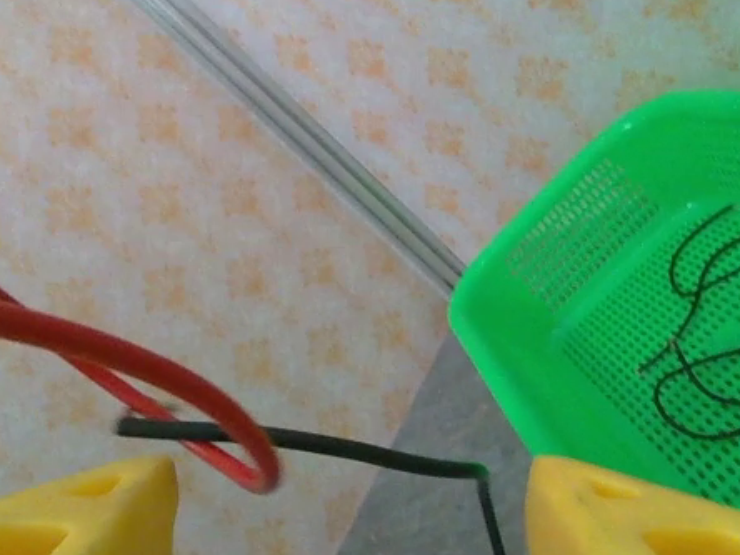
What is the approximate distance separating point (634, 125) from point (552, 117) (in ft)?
0.320

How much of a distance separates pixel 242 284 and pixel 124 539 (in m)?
0.663

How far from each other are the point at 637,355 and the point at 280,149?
48.2 centimetres

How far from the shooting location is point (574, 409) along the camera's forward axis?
1.516 ft

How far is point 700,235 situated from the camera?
53.1 centimetres

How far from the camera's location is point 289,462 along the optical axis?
2.331 ft

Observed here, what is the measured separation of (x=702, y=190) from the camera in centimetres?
54.9

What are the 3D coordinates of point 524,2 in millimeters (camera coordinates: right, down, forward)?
(134, -239, 555)

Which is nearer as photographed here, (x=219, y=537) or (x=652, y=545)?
(x=652, y=545)

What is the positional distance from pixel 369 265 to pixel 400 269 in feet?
0.161

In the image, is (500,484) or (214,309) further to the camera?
(214,309)

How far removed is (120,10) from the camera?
718mm

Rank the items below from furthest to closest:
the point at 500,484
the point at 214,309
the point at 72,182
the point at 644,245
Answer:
the point at 214,309 → the point at 72,182 → the point at 644,245 → the point at 500,484

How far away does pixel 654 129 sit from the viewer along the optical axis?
542 millimetres

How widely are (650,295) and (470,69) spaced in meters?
0.274

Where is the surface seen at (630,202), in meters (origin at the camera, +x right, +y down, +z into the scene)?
(0.230, -0.067, 0.578)

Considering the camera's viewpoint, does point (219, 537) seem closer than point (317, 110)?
Yes

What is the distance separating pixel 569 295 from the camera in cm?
59.2

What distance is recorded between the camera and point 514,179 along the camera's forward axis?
0.718 meters

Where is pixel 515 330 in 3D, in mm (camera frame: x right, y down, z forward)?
(126, 46, 573)

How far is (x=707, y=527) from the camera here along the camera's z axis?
0.073 meters

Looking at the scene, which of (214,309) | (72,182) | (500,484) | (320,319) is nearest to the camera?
(500,484)

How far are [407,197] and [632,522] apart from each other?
0.764 m
